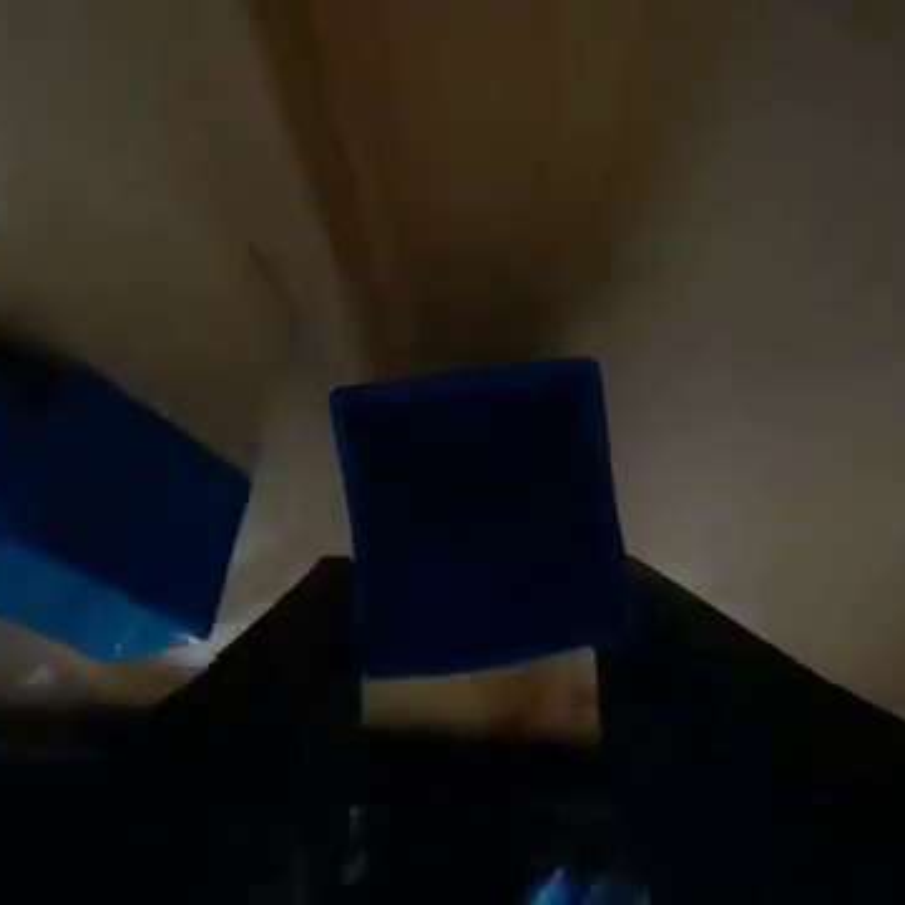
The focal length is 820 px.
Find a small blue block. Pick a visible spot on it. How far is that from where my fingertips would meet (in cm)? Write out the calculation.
Where the fingertips would meet: pixel (490, 601), depth ≈ 11.0 cm
Small blue block: pixel (473, 448), depth ≈ 9.1 cm
Forward = object depth - fingertip depth = 9.1 - 11.0 = -1.9 cm
Right of the fingertips ≈ -0.4 cm
Down from the fingertips ≈ -2.0 cm
Total distance = √(forward² + right² + down²) = √((-1.9)² + (-0.4)² + (-2.0)²) = 2.8 cm
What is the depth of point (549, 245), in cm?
9.8
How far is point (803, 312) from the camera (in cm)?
10.2
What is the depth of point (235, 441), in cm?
14.2
